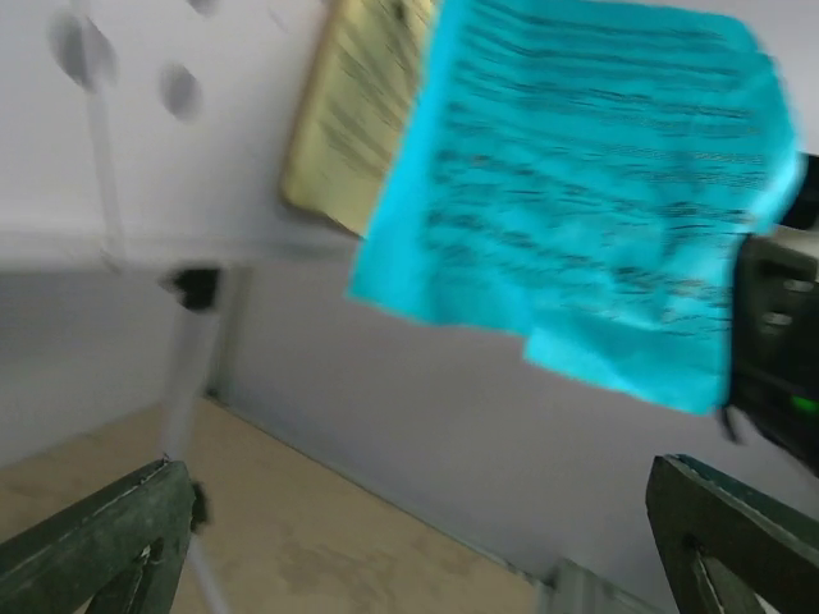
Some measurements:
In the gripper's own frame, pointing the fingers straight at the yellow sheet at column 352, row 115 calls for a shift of 4 cm to the left and 5 cm up.
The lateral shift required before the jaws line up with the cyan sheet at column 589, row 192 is 8 cm to the right.
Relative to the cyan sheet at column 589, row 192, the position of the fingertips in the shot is lower.
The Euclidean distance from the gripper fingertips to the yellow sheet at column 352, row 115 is 28 cm.
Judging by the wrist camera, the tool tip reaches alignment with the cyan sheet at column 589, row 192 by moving up.
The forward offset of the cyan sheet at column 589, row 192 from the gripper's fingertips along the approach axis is 16 cm.
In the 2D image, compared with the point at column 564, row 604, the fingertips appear higher.
